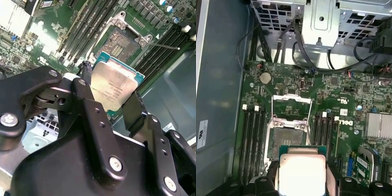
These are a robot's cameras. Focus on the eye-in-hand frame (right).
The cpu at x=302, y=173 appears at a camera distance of 147 mm.
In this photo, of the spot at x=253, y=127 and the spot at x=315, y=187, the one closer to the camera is the spot at x=315, y=187.
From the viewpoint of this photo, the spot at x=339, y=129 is 289 mm away.
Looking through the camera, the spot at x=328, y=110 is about 287 mm away.
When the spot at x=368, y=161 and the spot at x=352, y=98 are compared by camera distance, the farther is the spot at x=352, y=98.
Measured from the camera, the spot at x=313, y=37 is 213 mm away.
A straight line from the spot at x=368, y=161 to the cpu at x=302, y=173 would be 133 mm long.
